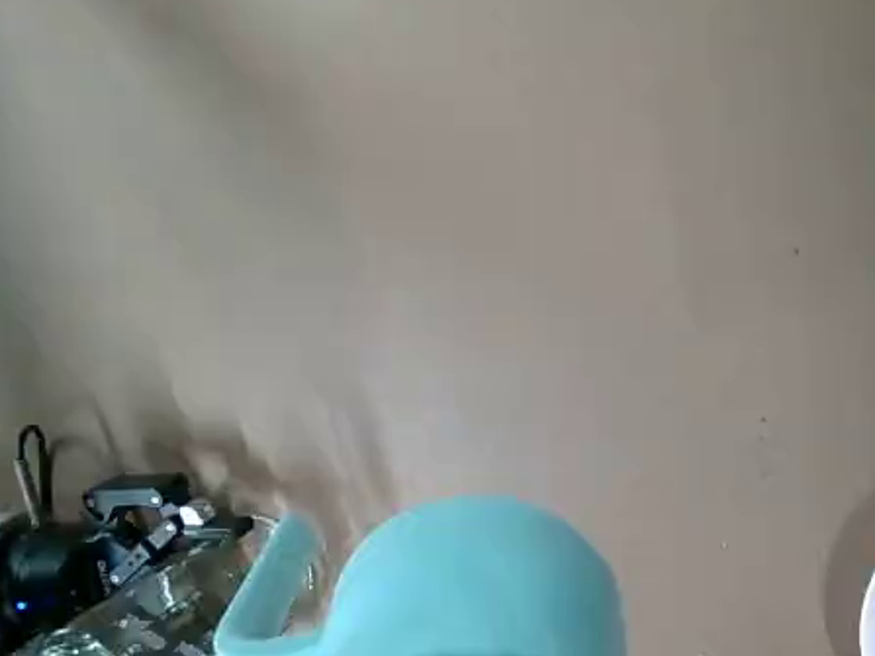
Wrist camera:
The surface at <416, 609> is 10.7 inches above the table.
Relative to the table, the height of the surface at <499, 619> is 10.7 inches.
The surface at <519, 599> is 10.4 inches above the table.
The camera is 14.8 inches above the table.
